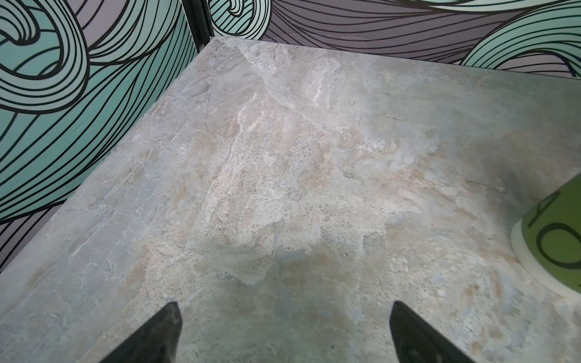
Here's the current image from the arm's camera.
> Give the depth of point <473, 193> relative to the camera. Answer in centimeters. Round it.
Point <473, 193> lies at roughly 21 cm from the camera.
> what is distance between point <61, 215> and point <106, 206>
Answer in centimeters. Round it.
The actual distance between point <61, 215> and point <106, 206> is close to 4 cm.
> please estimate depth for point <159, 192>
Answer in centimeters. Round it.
The camera sees point <159, 192> at a depth of 20 cm.
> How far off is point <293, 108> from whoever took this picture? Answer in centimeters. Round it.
The distance from the camera to point <293, 108> comes out to 27 cm.
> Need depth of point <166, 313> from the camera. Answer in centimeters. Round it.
Seen from the camera, point <166, 313> lies at a depth of 8 cm.
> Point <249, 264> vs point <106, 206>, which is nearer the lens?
Between point <249, 264> and point <106, 206>, the one that comes first in depth is point <249, 264>.
